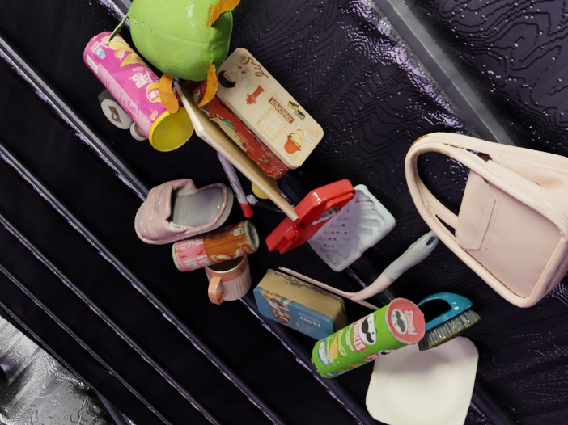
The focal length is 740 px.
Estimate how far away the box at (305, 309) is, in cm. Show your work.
Edge pixels: (256, 286), (345, 325)
True span parallel to the image plane ≈ 17.7 cm
Apparent span = √((345 − 256)² + (325 − 286)²) = 97 px
Depth = focal length × true span ÷ apparent span = 740 × 17.7 ÷ 97 = 135.0 cm
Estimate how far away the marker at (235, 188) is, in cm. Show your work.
Edge pixels: (221, 153), (250, 218)
True span parallel to the image plane ≈ 11.7 cm
Apparent span = √((250 − 221)² + (218 − 153)²) = 71 px
Depth = focal length × true span ÷ apparent span = 740 × 11.7 ÷ 71 = 121.9 cm
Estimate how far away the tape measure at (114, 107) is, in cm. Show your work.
Edge pixels: (99, 94), (128, 129)
True span parallel to the image plane ≈ 7.6 cm
Apparent span = √((128 − 99)² + (129 − 94)²) = 45 px
Depth = focal length × true span ÷ apparent span = 740 × 7.6 ÷ 45 = 125.0 cm
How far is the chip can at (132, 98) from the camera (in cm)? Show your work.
Edge pixels: (94, 35), (181, 147)
True span parallel to the image plane ≈ 20.3 cm
Apparent span = √((181 − 94)² + (147 − 35)²) = 142 px
Depth = focal length × true span ÷ apparent span = 740 × 20.3 ÷ 142 = 105.8 cm
